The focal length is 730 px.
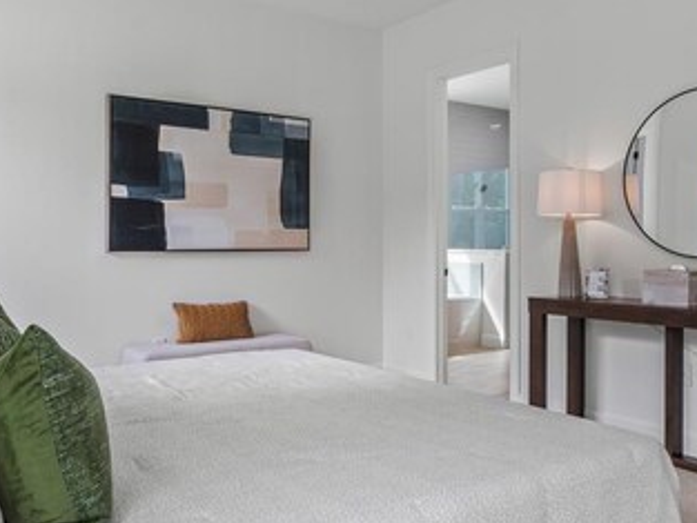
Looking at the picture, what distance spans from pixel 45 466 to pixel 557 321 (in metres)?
3.59

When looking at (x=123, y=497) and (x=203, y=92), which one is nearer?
(x=123, y=497)

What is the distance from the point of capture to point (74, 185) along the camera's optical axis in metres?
4.28

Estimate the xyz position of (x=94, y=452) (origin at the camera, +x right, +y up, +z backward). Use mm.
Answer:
(-435, -328, -1265)

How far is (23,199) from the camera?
4109 mm

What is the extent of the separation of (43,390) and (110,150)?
3.38 m

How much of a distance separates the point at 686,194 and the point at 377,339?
8.69 feet

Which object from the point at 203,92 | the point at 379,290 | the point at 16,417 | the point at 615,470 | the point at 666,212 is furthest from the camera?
the point at 379,290

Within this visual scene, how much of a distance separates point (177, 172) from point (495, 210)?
434cm

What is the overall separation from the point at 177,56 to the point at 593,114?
258 centimetres

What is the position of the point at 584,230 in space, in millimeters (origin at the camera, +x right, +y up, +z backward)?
(1360, 180, -4171)

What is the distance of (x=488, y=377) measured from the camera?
5.96 meters

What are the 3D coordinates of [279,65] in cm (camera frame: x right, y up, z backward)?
(-48, 137, -509)

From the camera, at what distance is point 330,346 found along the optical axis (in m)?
5.34

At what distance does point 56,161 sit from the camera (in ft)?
13.9

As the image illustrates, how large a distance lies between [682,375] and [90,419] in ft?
10.5

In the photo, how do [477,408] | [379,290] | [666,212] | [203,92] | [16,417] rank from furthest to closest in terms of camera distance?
1. [379,290]
2. [203,92]
3. [666,212]
4. [477,408]
5. [16,417]

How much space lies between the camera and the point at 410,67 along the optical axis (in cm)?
538

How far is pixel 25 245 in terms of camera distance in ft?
13.5

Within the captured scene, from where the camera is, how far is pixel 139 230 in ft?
14.6

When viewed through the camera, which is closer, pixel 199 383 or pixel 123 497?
pixel 123 497

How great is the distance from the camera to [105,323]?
4369 mm

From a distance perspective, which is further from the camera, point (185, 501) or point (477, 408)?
point (477, 408)
